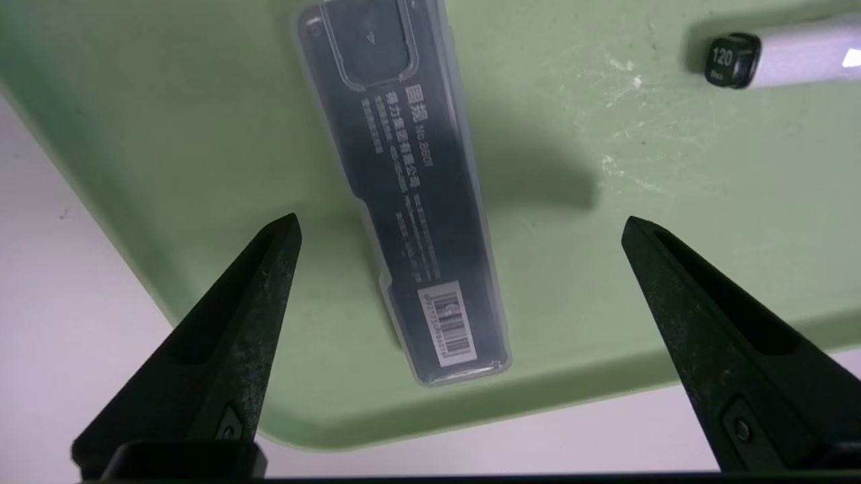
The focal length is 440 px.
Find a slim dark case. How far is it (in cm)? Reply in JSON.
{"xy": [416, 222], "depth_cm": 12.1}
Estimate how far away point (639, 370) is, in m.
0.17
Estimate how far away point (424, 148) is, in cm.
11.1
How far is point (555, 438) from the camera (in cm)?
20.0
